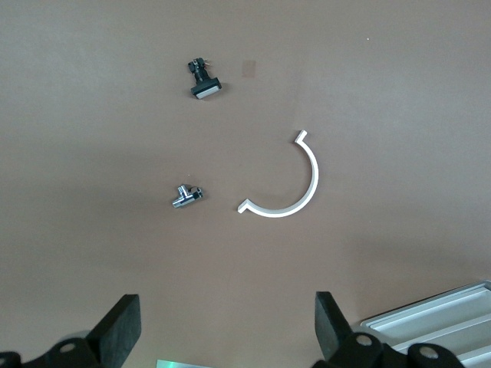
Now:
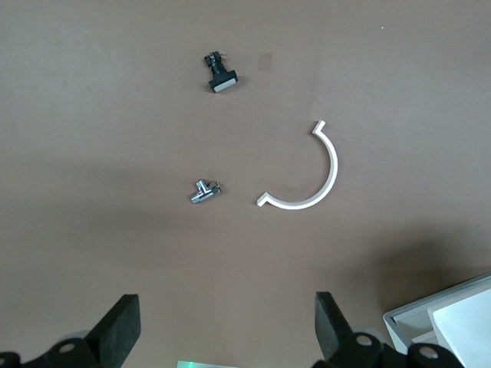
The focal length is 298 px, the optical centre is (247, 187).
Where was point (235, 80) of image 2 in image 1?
[218, 87]
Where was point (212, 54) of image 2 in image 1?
[195, 61]
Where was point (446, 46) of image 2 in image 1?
[431, 59]
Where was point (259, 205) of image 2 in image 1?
[240, 211]
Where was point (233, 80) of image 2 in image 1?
[216, 88]
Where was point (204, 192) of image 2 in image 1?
[185, 197]
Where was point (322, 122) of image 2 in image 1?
[304, 131]
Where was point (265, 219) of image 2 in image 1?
[246, 226]
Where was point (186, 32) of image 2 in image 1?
[171, 37]
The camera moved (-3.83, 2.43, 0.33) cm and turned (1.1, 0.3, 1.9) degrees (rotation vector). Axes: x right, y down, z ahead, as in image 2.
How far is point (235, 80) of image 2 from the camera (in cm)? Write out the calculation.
Same point in image 1: (218, 87)
Lens distortion: small
Without the rotation = (218, 87) rotated by (-1.1, -0.3, -1.9) degrees = (213, 94)
Shift in x = 213 - 235 = -22 px
Pixels from centre = 213 - 247 = -34 px
Depth = (focal length * move right - pixels from centre * move ahead) / shift = (298 * (-3.83) - (-34) * 0.33) / (-22) = (-1141.34 - (-11.22)) / (-22) = -1130.12 / (-22) = 51.4 cm
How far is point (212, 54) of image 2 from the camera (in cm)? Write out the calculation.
Same point in image 1: (195, 61)
Lens distortion: small
Without the rotation = (195, 61) rotated by (-1.1, -0.3, -1.9) degrees = (190, 69)
Shift in x = 190 - 212 = -22 px
Pixels from centre = 190 - 247 = -57 px
Depth = (focal length * move right - pixels from centre * move ahead) / shift = (298 * (-3.83) - (-57) * 0.33) / (-22) = (-1141.34 - (-18.81)) / (-22) = -1122.53 / (-22) = 51.0 cm
